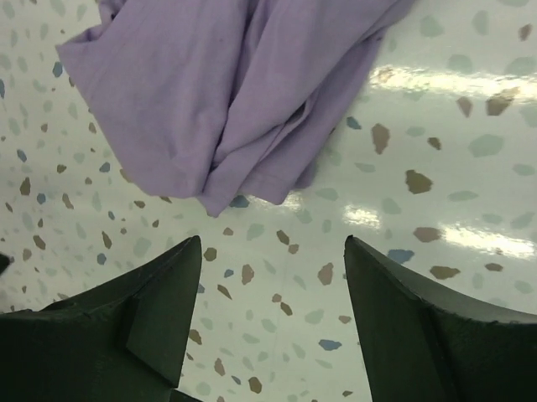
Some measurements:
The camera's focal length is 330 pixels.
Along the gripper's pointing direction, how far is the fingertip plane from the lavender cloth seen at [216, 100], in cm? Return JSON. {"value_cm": 11.8}
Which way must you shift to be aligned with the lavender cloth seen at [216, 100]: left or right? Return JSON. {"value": "left"}
